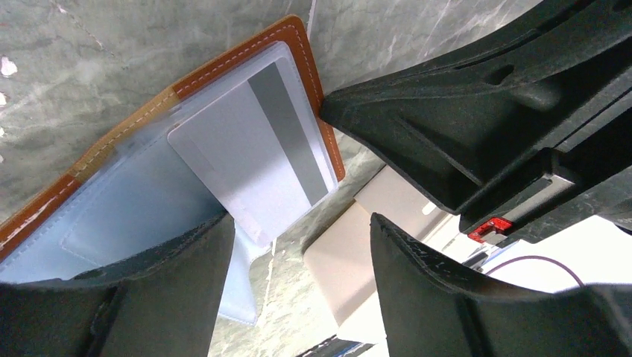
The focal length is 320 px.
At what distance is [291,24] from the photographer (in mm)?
129

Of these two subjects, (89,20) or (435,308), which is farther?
(89,20)

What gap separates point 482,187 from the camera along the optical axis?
128 millimetres

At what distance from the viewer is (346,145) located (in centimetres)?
19.4

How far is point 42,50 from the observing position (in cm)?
9.3

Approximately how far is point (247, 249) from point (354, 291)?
0.070 m

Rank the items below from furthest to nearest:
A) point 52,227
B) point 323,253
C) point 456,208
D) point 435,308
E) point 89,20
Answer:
point 323,253, point 456,208, point 52,227, point 89,20, point 435,308

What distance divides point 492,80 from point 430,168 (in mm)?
52

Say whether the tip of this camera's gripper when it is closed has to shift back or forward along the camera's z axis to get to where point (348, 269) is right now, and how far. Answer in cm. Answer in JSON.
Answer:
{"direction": "forward", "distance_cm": 5.6}

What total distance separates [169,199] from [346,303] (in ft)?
0.400

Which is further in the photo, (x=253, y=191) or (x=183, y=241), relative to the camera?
(x=253, y=191)

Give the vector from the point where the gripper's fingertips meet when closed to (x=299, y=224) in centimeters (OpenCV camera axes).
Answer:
(-0.5, 1.2, 6.5)

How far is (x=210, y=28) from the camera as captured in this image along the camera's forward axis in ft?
0.375

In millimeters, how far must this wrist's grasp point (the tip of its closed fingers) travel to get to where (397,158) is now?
53

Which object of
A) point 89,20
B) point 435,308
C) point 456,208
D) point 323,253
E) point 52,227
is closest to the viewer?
point 435,308

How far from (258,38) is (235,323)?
205 millimetres

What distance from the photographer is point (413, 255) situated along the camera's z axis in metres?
0.093

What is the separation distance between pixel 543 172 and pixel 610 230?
70.3cm

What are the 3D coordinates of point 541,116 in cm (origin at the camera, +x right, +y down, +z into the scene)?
(7.6, -2.1, 10.6)

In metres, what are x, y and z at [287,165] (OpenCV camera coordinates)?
(-0.014, -0.007, 0.158)

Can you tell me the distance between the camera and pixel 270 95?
0.134 meters

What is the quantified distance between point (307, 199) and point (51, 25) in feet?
0.416

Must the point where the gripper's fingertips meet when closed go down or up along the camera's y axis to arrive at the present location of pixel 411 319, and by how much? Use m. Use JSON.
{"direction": "down", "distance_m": 0.019}

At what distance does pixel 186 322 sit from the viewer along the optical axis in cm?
9.4

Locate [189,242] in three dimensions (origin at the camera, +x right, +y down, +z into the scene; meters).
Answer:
(-0.040, 0.019, 0.101)

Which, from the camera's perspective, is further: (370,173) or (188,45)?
(370,173)

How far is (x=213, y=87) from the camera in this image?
0.408 feet
